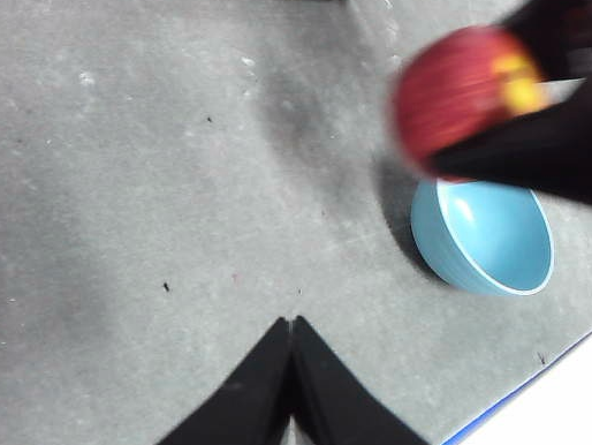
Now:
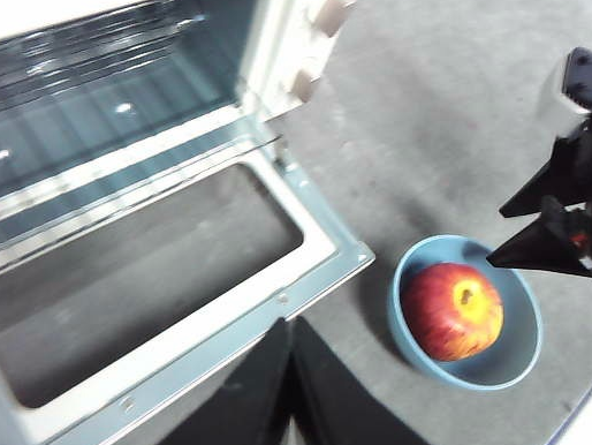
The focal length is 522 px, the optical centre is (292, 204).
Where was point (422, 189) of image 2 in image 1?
hidden
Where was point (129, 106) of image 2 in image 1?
out of view
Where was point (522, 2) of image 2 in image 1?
hidden
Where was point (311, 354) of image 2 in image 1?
on the gripper
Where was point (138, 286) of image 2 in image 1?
[172, 85]
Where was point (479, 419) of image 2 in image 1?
[467, 339]
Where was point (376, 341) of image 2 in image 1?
[387, 235]
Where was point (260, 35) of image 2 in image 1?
out of view
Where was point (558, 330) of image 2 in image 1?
[544, 291]
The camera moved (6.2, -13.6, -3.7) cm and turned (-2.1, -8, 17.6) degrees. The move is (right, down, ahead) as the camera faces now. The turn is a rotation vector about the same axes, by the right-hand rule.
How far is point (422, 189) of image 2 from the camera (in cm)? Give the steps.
In image 1: hidden, so can't triangulate
Estimated depth ≈ 52.2 cm
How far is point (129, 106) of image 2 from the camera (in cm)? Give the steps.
In image 1: out of view, so can't triangulate
Estimated depth ≈ 42.7 cm
